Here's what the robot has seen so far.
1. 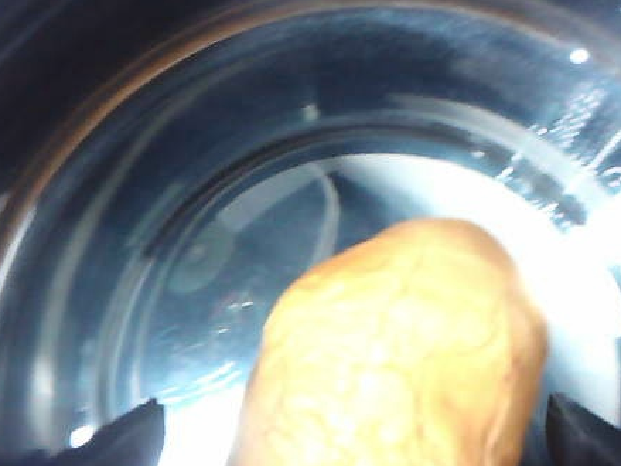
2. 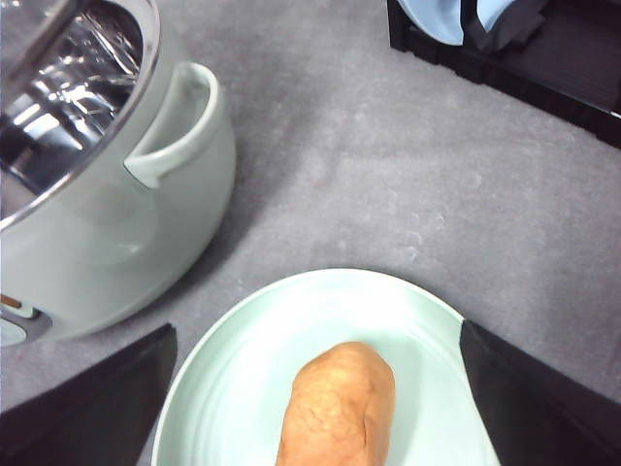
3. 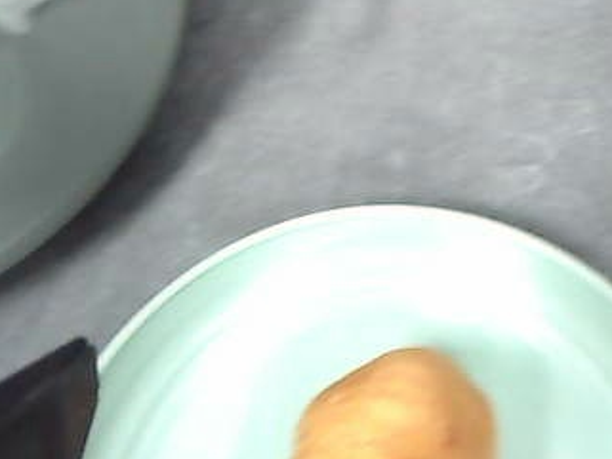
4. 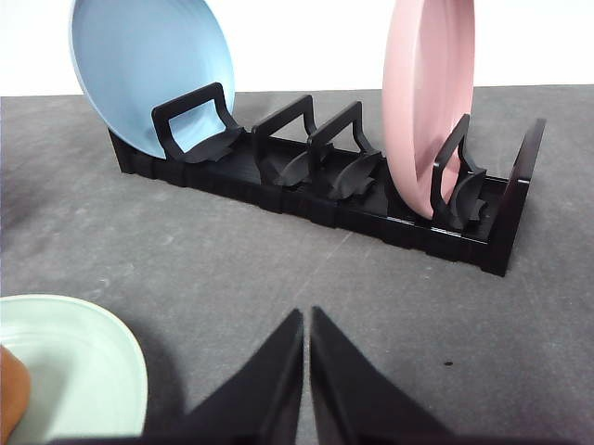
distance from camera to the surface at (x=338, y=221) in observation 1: 168 millimeters
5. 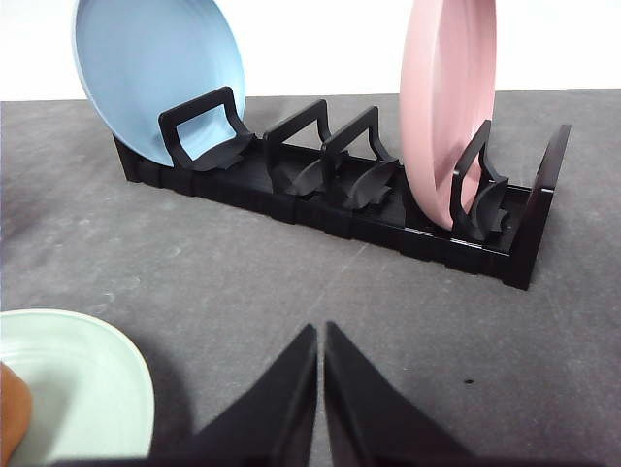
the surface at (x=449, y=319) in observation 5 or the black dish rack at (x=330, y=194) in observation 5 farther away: The black dish rack at (x=330, y=194) in observation 5
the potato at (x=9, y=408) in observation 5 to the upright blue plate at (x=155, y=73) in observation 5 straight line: 342 millimeters
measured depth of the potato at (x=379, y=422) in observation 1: 87 millimeters
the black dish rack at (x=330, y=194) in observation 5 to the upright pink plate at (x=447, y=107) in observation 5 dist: 120 millimeters
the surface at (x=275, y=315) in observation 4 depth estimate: 284 millimeters
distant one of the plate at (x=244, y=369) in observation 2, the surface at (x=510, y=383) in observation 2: The plate at (x=244, y=369) in observation 2
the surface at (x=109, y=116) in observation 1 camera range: 157 millimeters
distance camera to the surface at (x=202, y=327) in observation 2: 305 millimeters
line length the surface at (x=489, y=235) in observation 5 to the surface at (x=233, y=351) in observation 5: 212 millimeters
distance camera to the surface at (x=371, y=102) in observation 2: 371 millimeters
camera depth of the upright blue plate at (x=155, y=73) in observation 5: 446 millimeters
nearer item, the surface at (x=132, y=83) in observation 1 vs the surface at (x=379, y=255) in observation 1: The surface at (x=379, y=255) in observation 1
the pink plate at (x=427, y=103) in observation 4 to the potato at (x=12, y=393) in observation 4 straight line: 351 millimeters
